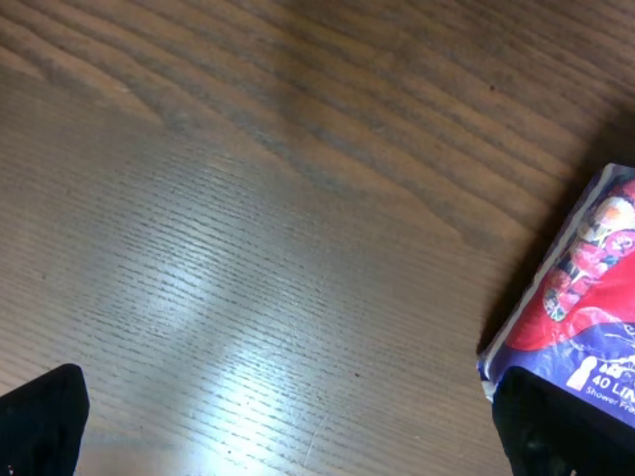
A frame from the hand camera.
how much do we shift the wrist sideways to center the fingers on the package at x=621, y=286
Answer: 13.6 cm to the right, roughly.
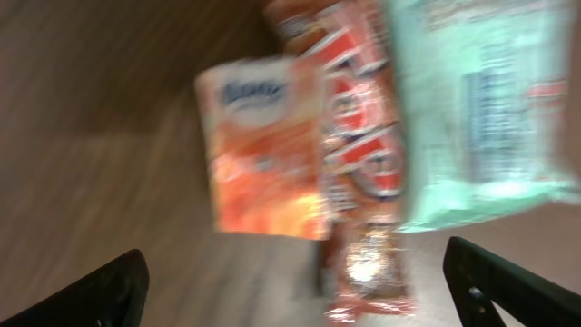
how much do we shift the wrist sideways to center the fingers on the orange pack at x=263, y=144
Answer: 1.0 cm to the left, roughly.
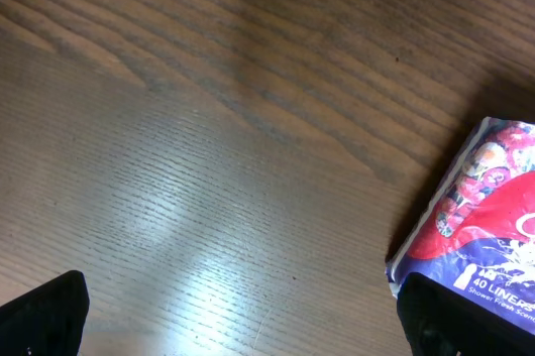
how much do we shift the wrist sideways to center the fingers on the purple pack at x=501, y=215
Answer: 13.6 cm to the right, roughly.
